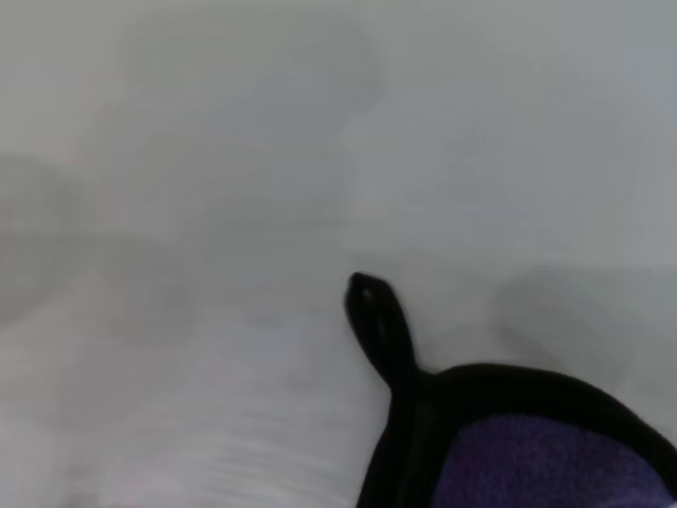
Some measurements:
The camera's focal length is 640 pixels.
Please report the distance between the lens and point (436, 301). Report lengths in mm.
Roughly 254 mm from the viewpoint.
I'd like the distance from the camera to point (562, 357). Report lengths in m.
It's about 0.241 m away.
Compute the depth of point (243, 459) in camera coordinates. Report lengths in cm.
The depth is 26.2 cm.
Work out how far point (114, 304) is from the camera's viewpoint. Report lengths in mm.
Looks like 289 mm.
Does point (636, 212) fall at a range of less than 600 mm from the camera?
yes
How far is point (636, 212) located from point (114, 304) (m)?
It comes to 0.224 m.
